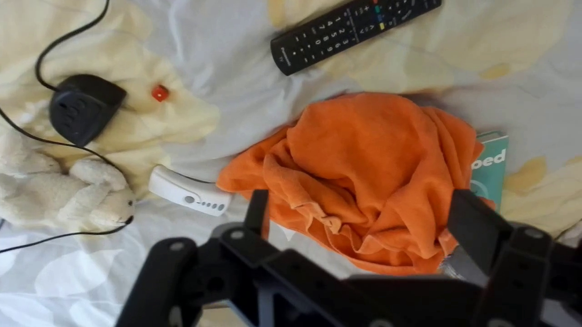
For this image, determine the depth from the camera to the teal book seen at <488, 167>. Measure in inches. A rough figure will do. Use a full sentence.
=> From where the picture was taken, the teal book seen at <488, 167> is about 22 inches away.
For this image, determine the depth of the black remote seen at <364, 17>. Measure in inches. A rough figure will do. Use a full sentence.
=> From where the picture was taken, the black remote seen at <364, 17> is about 16 inches away.
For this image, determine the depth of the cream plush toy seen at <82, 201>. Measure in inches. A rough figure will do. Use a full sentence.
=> From where the picture was taken, the cream plush toy seen at <82, 201> is about 19 inches away.
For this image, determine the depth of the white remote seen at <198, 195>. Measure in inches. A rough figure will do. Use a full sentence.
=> From where the picture was taken, the white remote seen at <198, 195> is about 21 inches away.
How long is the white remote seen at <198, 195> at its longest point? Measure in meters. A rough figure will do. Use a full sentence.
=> The estimate for the length of the white remote seen at <198, 195> is 0.13 meters.
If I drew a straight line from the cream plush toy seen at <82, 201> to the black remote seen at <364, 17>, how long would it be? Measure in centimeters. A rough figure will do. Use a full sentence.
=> A straight line from the cream plush toy seen at <82, 201> to the black remote seen at <364, 17> would be 46 centimeters long.
